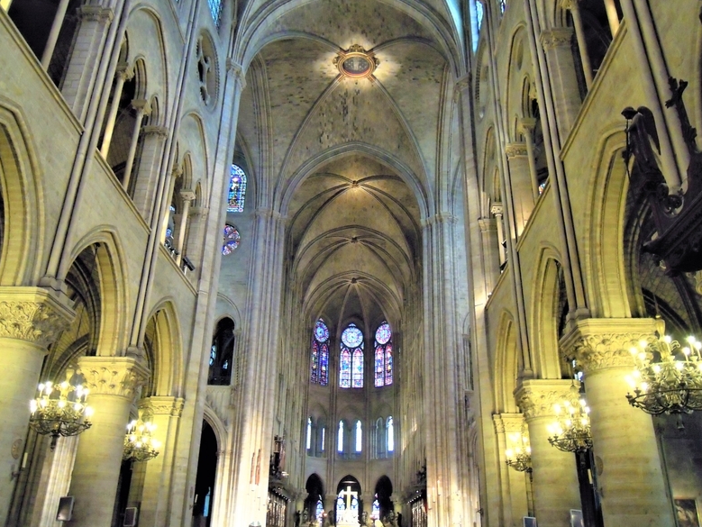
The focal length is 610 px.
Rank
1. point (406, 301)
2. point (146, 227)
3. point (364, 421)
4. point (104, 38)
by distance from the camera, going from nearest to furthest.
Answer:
point (104, 38), point (146, 227), point (406, 301), point (364, 421)

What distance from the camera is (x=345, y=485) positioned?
152 ft

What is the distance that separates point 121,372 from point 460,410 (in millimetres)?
16767

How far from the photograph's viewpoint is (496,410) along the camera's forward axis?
15.3 metres

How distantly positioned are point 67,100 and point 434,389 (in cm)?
2035

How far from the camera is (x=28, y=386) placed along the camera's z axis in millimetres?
8218

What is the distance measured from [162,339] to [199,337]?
137 cm

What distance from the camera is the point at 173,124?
47.5 feet

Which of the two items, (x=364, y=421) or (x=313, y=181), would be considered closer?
(x=313, y=181)

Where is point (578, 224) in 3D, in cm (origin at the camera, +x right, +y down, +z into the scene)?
(357, -61, 965)

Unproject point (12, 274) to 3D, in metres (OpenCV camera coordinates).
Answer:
(-4.62, 0.15, 8.37)

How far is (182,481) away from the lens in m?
14.3

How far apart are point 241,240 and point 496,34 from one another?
608 inches

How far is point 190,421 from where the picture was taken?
1481 cm

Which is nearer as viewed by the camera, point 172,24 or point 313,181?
point 172,24

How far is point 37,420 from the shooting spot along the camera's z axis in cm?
1028

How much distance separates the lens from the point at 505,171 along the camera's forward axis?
14612mm

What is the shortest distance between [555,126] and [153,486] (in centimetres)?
1125

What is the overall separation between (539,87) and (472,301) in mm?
7145

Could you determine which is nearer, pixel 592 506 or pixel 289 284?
pixel 592 506

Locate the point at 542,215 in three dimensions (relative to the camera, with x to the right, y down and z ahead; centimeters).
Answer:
(362, -91, 1165)

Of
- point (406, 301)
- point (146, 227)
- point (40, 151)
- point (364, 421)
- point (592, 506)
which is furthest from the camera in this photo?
point (364, 421)

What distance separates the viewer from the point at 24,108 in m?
8.10
